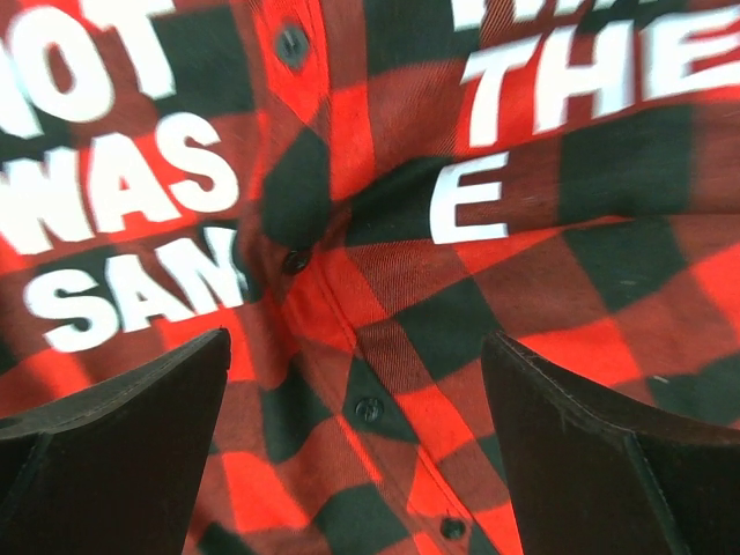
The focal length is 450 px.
Give me the depth of pixel (112, 71).
Options: 0.32 meters | 0.17 meters
=> 0.17 meters
Give me the depth of pixel (674, 43).
Options: 0.33 meters | 0.15 meters | 0.07 meters
=> 0.15 meters
Give me the depth of pixel (557, 100).
Options: 0.29 meters | 0.09 meters | 0.55 meters | 0.16 meters
=> 0.16 meters
